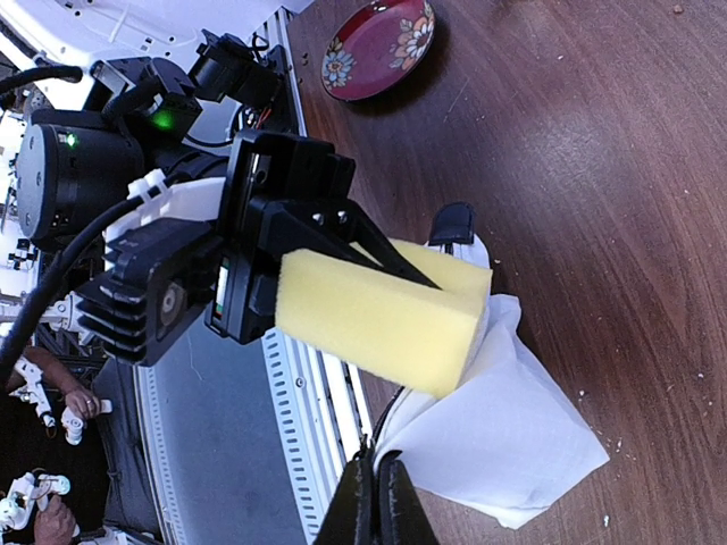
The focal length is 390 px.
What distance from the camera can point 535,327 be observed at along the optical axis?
0.882 ft

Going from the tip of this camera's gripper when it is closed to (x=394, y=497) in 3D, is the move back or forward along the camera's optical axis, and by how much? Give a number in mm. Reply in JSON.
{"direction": "back", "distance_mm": 21}

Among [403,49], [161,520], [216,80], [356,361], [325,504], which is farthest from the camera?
[161,520]

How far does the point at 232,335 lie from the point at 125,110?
0.150 metres

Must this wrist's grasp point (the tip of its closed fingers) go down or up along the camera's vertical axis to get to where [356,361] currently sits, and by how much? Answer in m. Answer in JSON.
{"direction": "up", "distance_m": 0.023}

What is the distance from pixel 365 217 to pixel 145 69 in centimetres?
18.5

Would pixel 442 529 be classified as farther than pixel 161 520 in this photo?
No

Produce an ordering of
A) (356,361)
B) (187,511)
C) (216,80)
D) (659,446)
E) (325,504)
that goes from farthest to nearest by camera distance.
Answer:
(187,511) → (216,80) → (325,504) → (659,446) → (356,361)

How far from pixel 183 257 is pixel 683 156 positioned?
1.048 feet

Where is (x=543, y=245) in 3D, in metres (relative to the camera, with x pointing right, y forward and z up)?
(0.133, 0.274, 0.018)

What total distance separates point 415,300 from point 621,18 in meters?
0.343

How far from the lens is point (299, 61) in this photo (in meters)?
0.498

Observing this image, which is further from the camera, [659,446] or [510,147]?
[510,147]

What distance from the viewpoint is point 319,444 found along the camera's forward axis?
0.365m

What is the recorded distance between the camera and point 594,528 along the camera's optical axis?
0.208 meters

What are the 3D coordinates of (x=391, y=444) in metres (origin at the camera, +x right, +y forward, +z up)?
(0.006, 0.093, -0.045)

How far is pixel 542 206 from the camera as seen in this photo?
0.278 meters

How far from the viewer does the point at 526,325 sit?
0.273m

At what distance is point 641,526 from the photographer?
0.617 ft

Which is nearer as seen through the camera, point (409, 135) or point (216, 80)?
point (409, 135)

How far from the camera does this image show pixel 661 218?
22.1 centimetres

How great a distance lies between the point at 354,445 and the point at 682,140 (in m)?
0.389

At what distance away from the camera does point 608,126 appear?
251 millimetres

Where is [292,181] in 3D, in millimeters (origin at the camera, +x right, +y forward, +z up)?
(-35, 169, 40)

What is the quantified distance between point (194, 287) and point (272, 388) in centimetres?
32.9

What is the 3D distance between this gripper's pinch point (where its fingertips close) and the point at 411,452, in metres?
0.012

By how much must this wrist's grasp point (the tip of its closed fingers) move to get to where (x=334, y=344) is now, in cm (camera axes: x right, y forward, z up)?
(-1.4, 3.8, 2.9)
